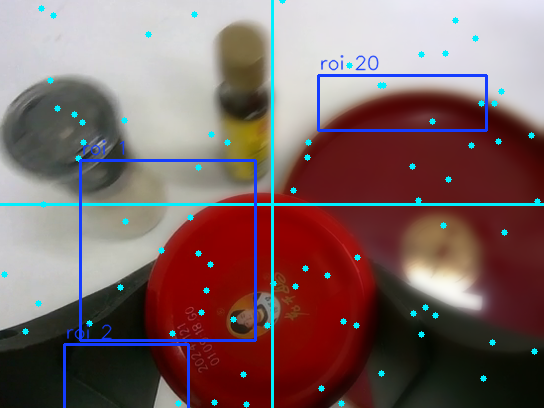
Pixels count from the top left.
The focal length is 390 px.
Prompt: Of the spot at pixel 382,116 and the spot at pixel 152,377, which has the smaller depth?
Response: the spot at pixel 152,377

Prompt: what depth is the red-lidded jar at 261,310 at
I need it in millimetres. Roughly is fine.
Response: 106 mm

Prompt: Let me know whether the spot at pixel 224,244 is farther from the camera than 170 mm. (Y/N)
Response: N

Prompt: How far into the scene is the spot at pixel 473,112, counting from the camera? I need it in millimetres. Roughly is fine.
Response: 366 mm

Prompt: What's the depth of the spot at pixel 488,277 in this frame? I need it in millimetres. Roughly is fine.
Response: 326 mm

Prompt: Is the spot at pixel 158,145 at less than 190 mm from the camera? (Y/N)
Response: N

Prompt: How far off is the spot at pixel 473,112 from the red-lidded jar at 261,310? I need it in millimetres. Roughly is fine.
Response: 344 mm

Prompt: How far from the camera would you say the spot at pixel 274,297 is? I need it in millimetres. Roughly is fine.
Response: 107 mm

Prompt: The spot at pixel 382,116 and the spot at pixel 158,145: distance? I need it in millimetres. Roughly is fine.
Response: 211 mm

